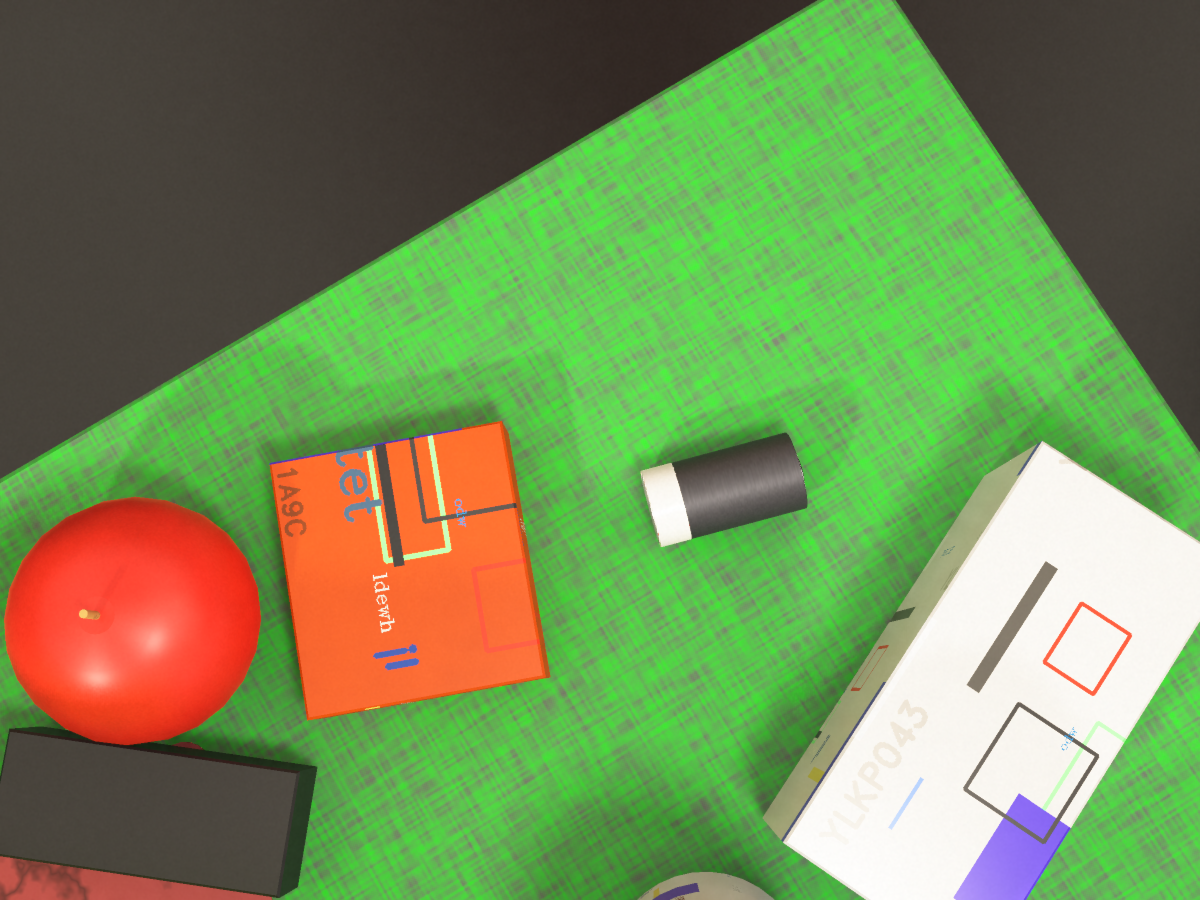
Input: Tell me the distance from the camera to the block at <155, 811>.
Output: 19.0 inches.
Input: Find the distance between the box at <408, 571> and the camera.
Output: 19.4 inches.
Input: Are the camera and the battery at <724, 489> separated by more than 10 inches?
Output: Yes.
Input: What's the camera depth reading for the point at <564, 441>?
Output: 20.6 inches.
Input: In this picture, how far from the camera is the point at <186, 532>?
Output: 18.4 inches.
Input: How far away from the viewer does the point at <615, 24> sit?
Output: 56.3 inches.
